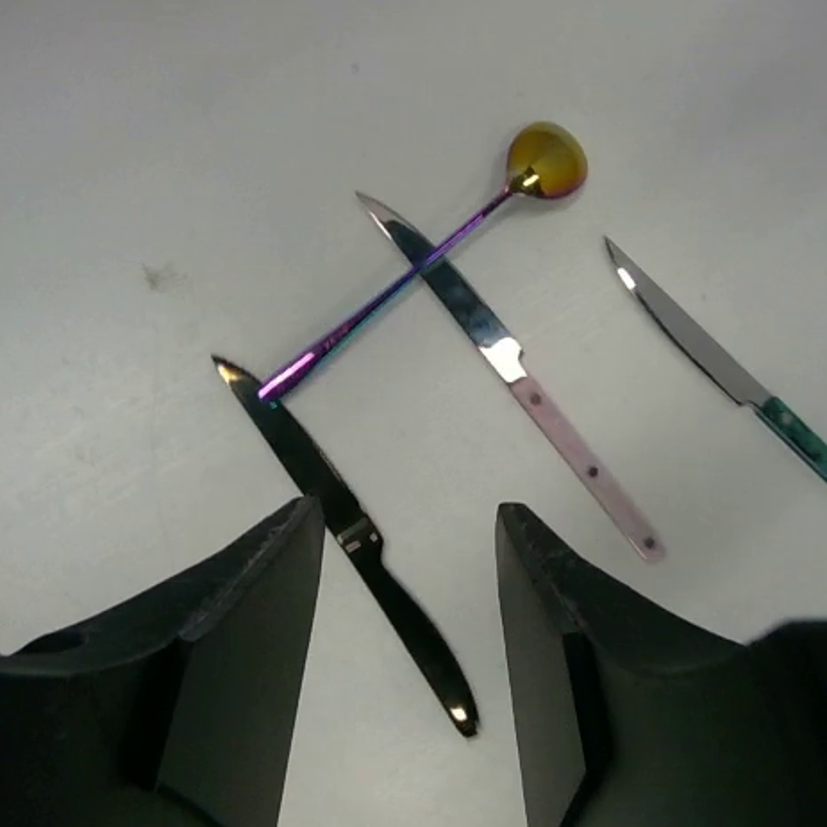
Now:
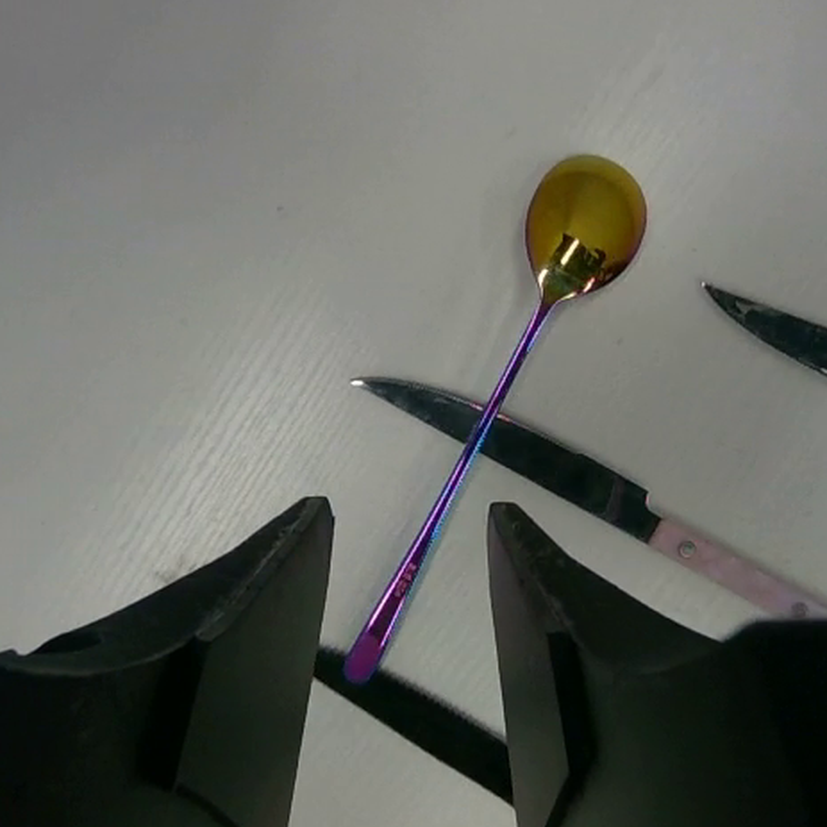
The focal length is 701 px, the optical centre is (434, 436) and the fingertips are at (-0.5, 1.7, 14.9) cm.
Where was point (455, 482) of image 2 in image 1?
[396, 288]
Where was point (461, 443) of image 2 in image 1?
[411, 264]
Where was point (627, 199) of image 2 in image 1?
[577, 166]
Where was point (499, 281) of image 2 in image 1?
[478, 175]
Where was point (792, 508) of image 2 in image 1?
[608, 404]
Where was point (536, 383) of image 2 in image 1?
[476, 251]
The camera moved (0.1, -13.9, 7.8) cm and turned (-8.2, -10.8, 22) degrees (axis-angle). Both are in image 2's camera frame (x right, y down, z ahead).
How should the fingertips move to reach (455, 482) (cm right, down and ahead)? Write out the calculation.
Same point in image 1: (396, 288)
Lens distortion: small
Corrected for the turn = (396, 288) rotated by (8.2, 10.8, -22) degrees = (452, 182)
Shift in y = 182 − 482 = -300 px
Pixels from centre = 182 − 436 = -254 px
Depth = (focal length × move down − pixels from centre × move ahead) / shift = (701 × (-13.9) − (-254) × 7.8) / (-300) = (-9743.9 − (-1981.2)) / (-300) = -7762.7 / (-300) = 25.9 cm
Right of the camera = (x − centre x) × depth / focal length = (455 − 434) × 25.9 / 701 = 0.8 cm
Down from the camera = (y − centre y) × depth / focal length = (482 − 436) × 25.9 / 701 = 1.7 cm
From the fingertips = (right, down, depth) − fingertips = (0.8, 1.7, 25.9) − (-0.5, 1.7, 14.9) = (1.3, 0.0, 11.0) cm
Would closing now pinch that exact spot? no
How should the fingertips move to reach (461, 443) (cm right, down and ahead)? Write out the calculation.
Same point in image 1: (411, 264)
Lens distortion: small
Corrected for the turn = (411, 264) rotated by (8.2, 10.8, -22) degrees = (457, 151)
Shift in y = 151 − 443 = -292 px
Pixels from centre = 151 − 436 = -285 px
Depth = (focal length × move down − pixels from centre × move ahead) / shift = (701 × (-13.9) − (-285) × 7.8) / (-292) = (-9743.9 − (-2223)) / (-292) = -7520.9 / (-292) = 25.8 cm
Right of the camera = (x − centre x) × depth / focal length = (461 − 434) × 25.8 / 701 = 1.0 cm
Down from the camera = (y − centre y) × depth / focal length = (443 − 436) × 25.8 / 701 = 0.3 cm
From the fingertips = (right, down, depth) − fingertips = (1.0, 0.3, 25.8) − (-0.5, 1.7, 14.9) = (1.5, -1.4, 10.9) cm
Would closing now pinch that exact spot? no
